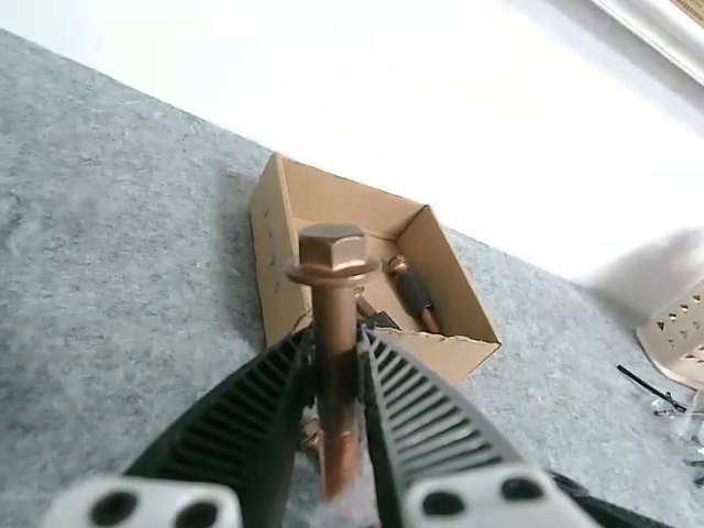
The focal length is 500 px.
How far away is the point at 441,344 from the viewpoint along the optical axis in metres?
0.311

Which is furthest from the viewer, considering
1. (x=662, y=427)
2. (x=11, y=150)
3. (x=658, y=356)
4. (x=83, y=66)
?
(x=658, y=356)

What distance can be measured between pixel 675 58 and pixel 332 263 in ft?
1.564

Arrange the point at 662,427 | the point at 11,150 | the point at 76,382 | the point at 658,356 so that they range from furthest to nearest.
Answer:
the point at 658,356 > the point at 662,427 > the point at 11,150 > the point at 76,382

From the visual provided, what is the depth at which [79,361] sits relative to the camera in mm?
235

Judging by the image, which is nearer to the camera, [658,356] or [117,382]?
[117,382]

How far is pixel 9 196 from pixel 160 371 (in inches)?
5.49

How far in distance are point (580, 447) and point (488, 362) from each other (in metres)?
0.090

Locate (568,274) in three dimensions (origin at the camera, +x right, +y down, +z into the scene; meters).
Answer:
(0.264, 0.012, 0.608)

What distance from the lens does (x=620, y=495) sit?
36.2 centimetres

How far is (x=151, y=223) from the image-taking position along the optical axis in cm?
32.4

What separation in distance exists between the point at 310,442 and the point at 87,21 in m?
0.371

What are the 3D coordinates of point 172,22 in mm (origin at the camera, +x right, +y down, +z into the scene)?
(-145, -195, 401)

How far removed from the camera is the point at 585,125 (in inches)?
18.95

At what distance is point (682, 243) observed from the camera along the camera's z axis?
0.588m

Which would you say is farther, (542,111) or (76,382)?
(542,111)

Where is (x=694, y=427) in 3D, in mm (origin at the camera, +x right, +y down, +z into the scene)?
(343, 163, 495)

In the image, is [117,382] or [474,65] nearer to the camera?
[117,382]

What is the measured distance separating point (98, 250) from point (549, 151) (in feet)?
1.366

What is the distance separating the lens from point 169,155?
1.273 ft

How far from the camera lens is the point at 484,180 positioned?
1.687ft

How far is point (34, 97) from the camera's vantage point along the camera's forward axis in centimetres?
35.8
